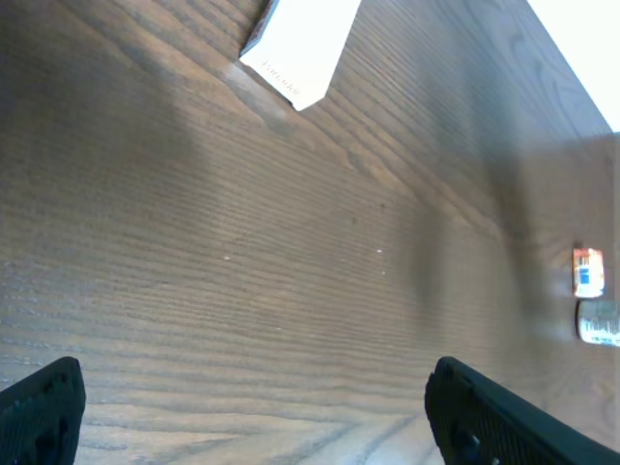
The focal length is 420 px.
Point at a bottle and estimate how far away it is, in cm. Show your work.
Position in the image: (619, 324)
Endpoints: (615, 345), (619, 304)
Size in pixels = sqrt((619 - 615)^2 + (345 - 304)^2) = 41 px
Actual size ≈ 6.1 cm
Distance from the camera = focal length * actual size / size in pixels = 420 * 6.1 / 41 = 62.5 cm
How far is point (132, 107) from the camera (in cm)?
20.4
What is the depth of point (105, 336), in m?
0.19
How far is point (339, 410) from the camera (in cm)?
29.2
